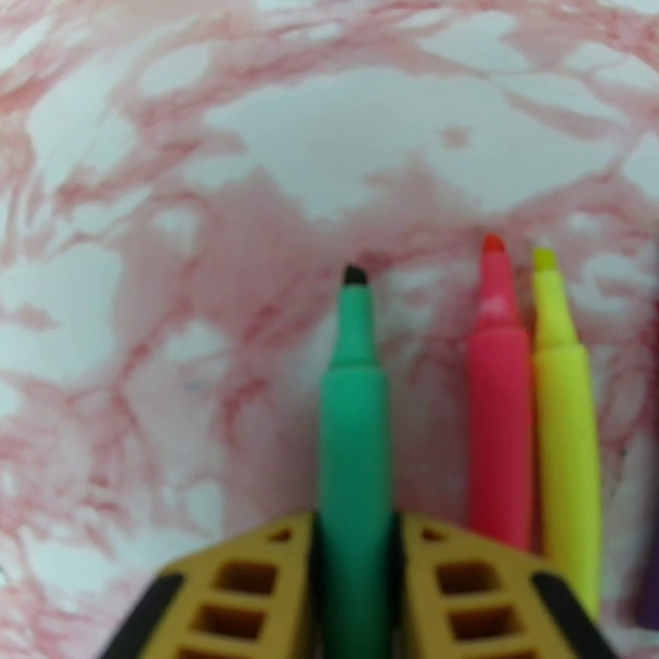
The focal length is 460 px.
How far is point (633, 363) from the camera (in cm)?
10.8
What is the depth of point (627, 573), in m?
0.093
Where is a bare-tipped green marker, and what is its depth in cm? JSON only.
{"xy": [354, 434], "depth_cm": 8.5}
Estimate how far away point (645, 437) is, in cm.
10.3
